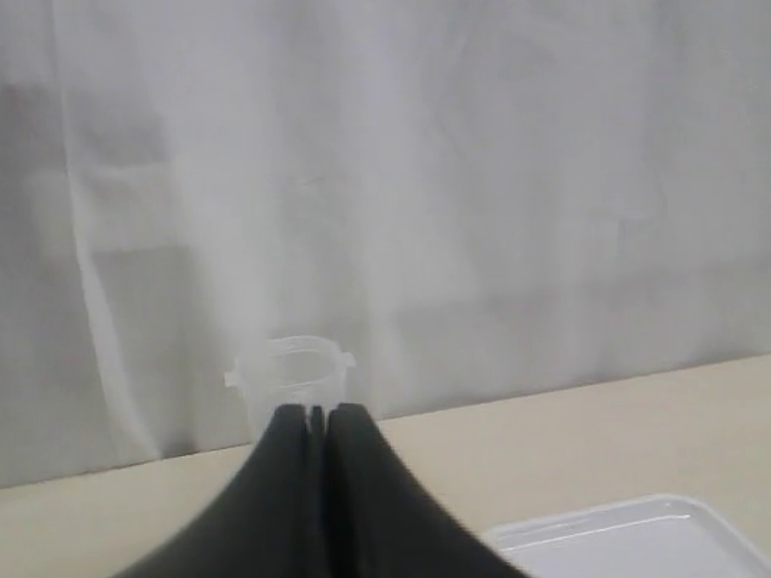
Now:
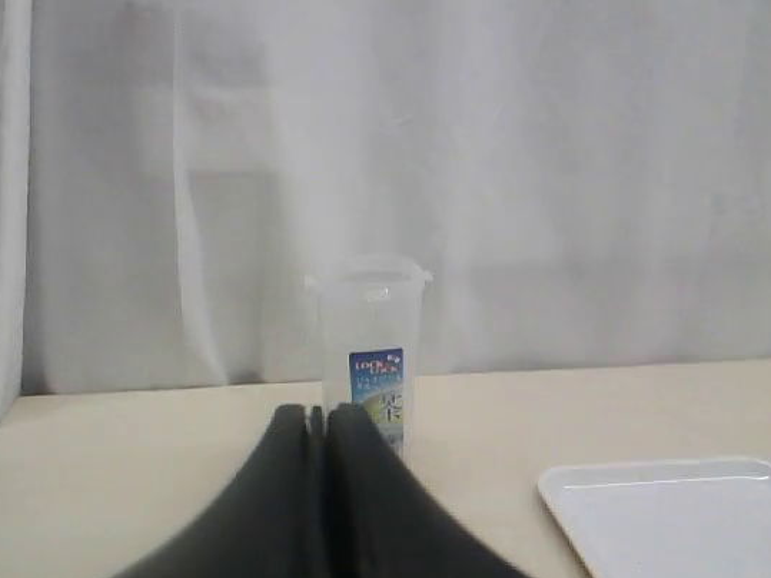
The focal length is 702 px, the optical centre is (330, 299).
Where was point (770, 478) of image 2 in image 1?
[691, 516]
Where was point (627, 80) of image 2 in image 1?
[529, 121]
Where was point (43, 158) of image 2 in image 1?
out of view
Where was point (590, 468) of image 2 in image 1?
[522, 524]
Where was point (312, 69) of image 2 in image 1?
[213, 138]
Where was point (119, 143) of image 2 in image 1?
[15, 232]
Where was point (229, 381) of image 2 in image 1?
[162, 455]
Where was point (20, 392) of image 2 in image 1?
out of view
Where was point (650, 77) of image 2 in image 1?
[551, 117]
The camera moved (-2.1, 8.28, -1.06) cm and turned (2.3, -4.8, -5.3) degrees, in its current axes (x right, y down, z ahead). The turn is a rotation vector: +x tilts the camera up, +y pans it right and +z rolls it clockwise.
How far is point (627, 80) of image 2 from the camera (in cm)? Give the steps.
In image 1: (529, 121)
Lens distortion: small
Without the rotation = (529, 121) rotated by (-2.3, 4.8, 5.3) degrees = (607, 168)
Parallax in y = 168 − 80 = 88 px
Pixels from centre = 168 − 299 = -131 px
Depth = (focal length × move down − pixels from centre × move ahead) / parallax = (702 × 8.28 − (-131) × (-1.06)) / 88 = (5812.56 − 138.86) / 88 = 5673.7 / 88 = 64.5 cm
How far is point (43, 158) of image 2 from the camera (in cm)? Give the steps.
In image 1: out of view, so can't triangulate
Estimated depth ≈ 61.2 cm
